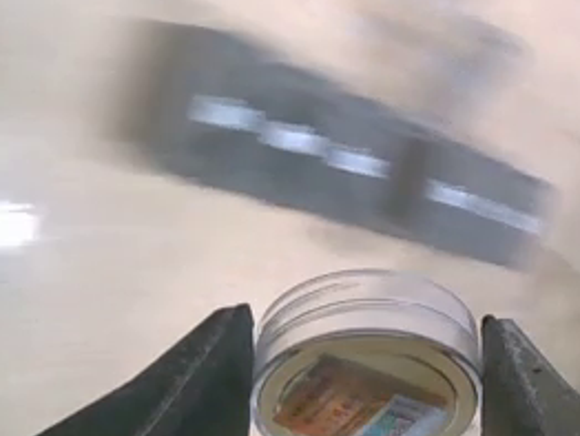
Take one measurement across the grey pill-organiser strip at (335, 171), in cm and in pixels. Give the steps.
Physical span ≈ 3.8 cm
Opposite edges: (320, 214), (363, 98)
Span in pixels = √((363 - 320)² + (214 - 98)²) = 124 px
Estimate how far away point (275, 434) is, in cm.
14.4
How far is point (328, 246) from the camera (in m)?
0.30
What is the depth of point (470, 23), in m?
0.33
